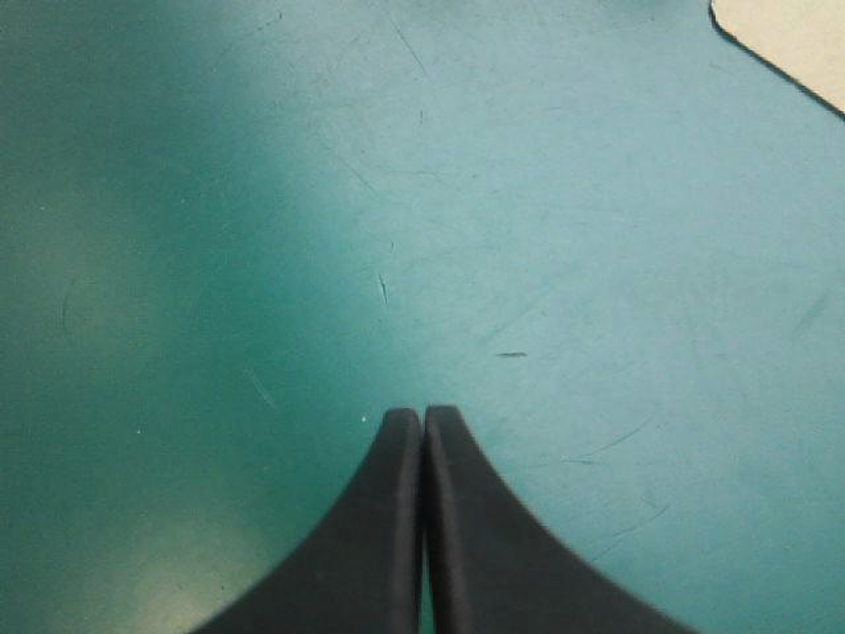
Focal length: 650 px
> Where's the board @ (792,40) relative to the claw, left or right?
right
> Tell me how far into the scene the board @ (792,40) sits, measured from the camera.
~24.7 cm
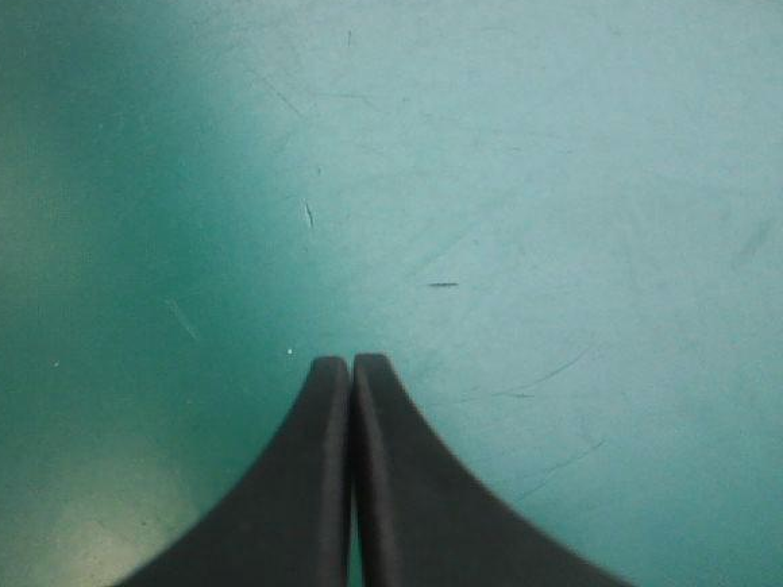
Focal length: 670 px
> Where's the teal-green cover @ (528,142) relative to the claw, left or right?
right
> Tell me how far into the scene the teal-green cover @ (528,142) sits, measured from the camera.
~22.8 cm
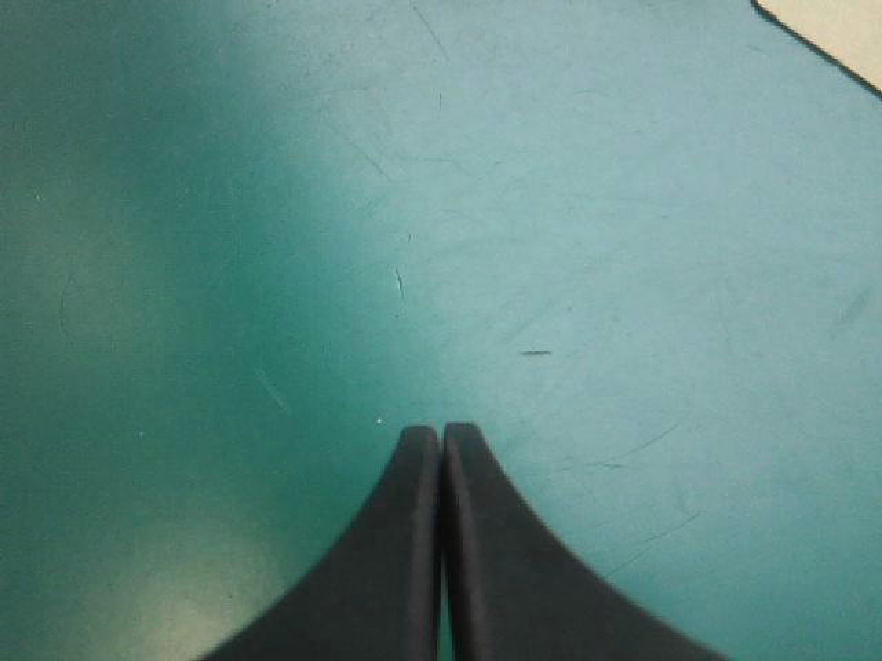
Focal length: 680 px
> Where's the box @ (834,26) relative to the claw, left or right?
right
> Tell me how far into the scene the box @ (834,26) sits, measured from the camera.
~24.1 cm
